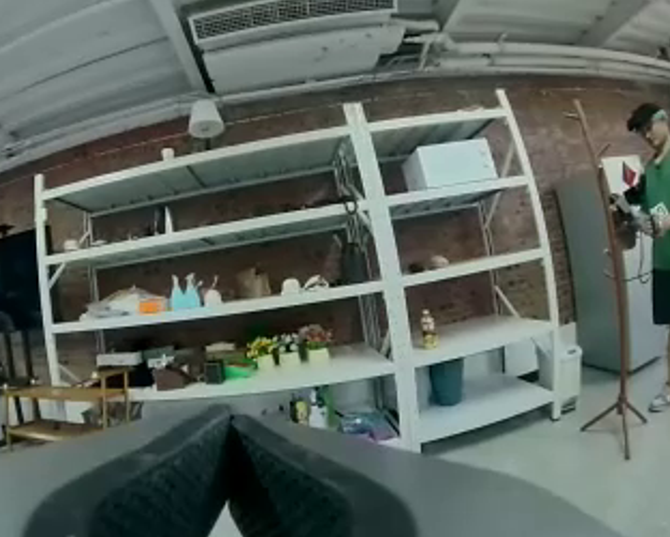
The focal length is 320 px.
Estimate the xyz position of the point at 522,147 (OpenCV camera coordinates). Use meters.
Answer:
(1.171, -0.709, 1.918)

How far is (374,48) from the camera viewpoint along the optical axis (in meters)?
2.080

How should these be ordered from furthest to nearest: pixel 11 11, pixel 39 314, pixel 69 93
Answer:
pixel 69 93
pixel 39 314
pixel 11 11

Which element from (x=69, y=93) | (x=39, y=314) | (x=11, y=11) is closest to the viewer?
(x=11, y=11)

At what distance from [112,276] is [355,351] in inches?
73.54

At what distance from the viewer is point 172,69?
211.1 cm

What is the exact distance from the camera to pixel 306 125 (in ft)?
7.882

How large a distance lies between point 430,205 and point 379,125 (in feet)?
2.581

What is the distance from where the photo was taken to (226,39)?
67.55 inches

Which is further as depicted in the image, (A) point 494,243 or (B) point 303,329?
(A) point 494,243

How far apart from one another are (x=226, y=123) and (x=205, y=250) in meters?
1.026

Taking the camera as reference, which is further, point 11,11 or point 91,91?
point 91,91

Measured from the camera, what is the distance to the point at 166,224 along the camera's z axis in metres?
1.714

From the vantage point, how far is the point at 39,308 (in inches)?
64.17

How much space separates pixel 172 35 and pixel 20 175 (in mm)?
2021

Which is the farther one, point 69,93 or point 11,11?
point 69,93

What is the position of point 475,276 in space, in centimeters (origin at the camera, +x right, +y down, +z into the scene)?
(108.0, 5.9, 255.2)

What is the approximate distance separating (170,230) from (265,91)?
1.268 metres

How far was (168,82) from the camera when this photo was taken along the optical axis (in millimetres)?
2236

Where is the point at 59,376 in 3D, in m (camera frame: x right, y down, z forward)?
(-1.604, 0.690, 1.449)

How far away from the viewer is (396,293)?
1.745m

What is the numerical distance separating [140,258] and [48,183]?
3.976ft

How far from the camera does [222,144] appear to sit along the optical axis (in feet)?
7.545
